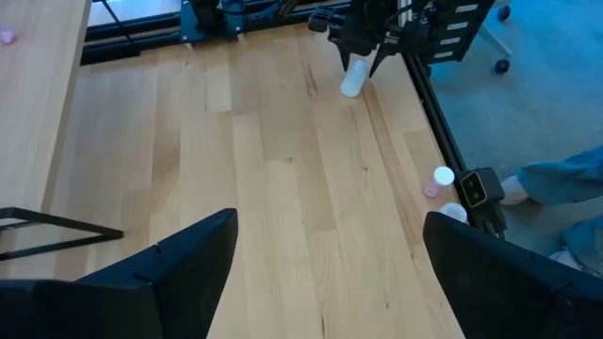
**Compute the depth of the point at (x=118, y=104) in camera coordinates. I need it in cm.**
57.1 centimetres

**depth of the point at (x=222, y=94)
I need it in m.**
0.566 metres

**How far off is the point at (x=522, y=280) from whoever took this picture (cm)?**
6.3 centimetres

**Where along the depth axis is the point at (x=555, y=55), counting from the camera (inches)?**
62.3 inches

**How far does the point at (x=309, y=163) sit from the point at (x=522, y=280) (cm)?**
43.6 centimetres

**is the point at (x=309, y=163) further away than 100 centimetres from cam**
No

